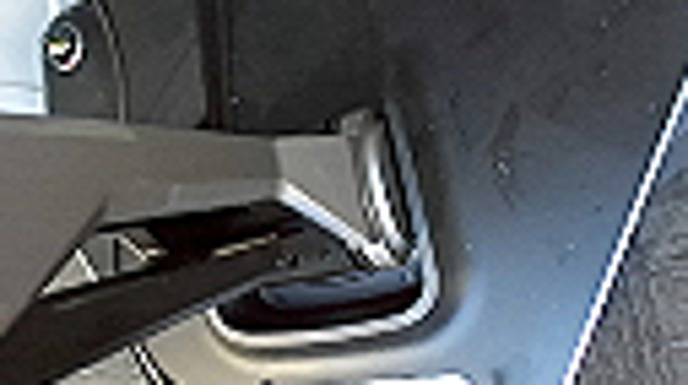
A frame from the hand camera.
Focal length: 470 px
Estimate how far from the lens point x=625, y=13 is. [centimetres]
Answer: Its depth is about 35.1 centimetres.
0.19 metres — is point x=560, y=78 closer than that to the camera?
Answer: No
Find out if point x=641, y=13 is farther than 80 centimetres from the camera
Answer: No
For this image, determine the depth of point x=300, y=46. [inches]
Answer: Point x=300, y=46 sits about 18.9 inches away.
